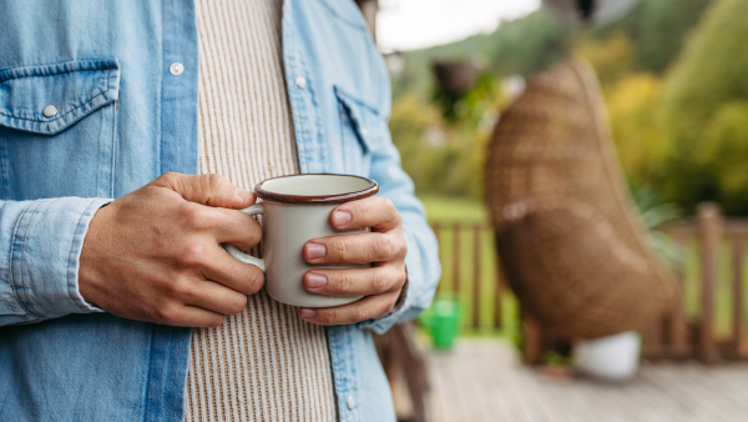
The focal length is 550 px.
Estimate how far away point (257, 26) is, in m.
0.548
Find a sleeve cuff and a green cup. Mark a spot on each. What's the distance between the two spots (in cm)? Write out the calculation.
Sleeve cuff: pixel (51, 255), depth ≈ 44.5 cm
Green cup: pixel (444, 320), depth ≈ 226.5 cm
Gap in the image plane ≈ 68.6 cm
Depth gap = 226.5 - 44.5 = 182.0 cm
Total distance = √(gap in the image plane² + depth gap²) = √(68.6² + 182.0²) = 194.5 cm
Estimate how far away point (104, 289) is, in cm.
44.9
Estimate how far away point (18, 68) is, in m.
0.486
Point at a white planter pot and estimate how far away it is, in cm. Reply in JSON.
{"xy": [608, 356], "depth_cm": 196.8}
